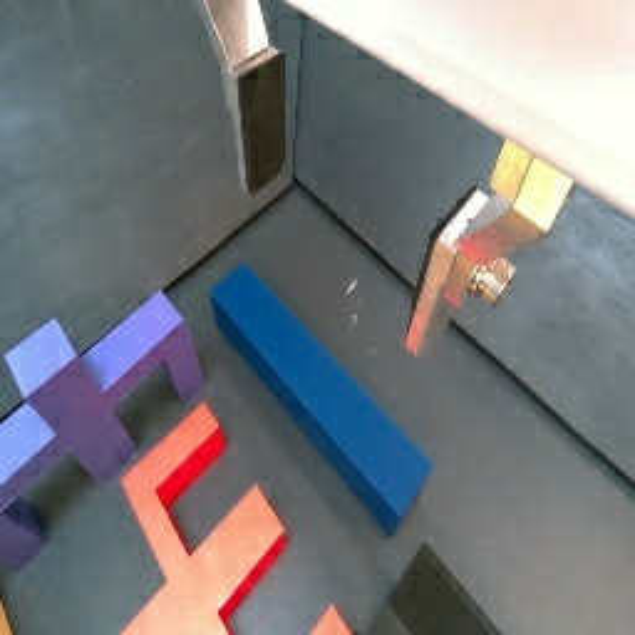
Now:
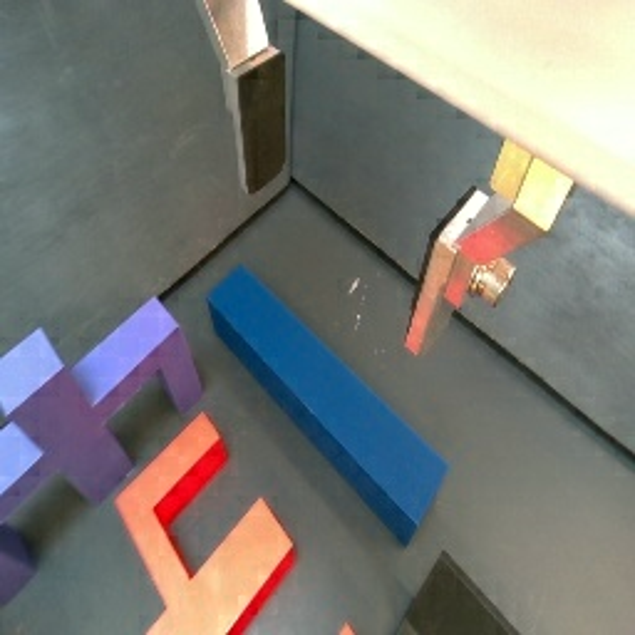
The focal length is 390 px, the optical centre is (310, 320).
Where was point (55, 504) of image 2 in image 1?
[64, 481]
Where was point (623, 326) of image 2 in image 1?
[605, 339]
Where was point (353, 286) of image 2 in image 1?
[350, 287]
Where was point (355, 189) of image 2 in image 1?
[356, 193]
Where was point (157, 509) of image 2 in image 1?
[159, 490]
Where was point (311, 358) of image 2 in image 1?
[307, 355]
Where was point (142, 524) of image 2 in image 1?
[145, 503]
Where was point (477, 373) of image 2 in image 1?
[466, 377]
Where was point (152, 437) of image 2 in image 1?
[156, 423]
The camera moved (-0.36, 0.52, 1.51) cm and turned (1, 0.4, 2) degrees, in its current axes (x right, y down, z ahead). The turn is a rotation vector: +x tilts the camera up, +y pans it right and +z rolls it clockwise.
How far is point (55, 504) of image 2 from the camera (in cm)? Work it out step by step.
Same point in image 1: (64, 481)
Lens distortion: small, but non-square pixels can throw off triangulation
Estimated depth ≈ 26.9 cm
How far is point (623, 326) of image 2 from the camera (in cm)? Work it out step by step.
Same point in image 1: (605, 339)
Lens distortion: small
Without the rotation = (605, 339) rotated by (-1, -0.4, -2) degrees = (602, 335)
Disparity in x = 602 − 623 = -21 px
Pixels from centre = 602 − 310 = 292 px
Depth = (focal length × move right − pixels from centre × move ahead) ÷ disparity = (390 × (-0.36) − 292 × 1.51) ÷ (-21) = (-140.4 − 440.92) ÷ (-21) = -581.32 ÷ (-21) = 27.7 cm
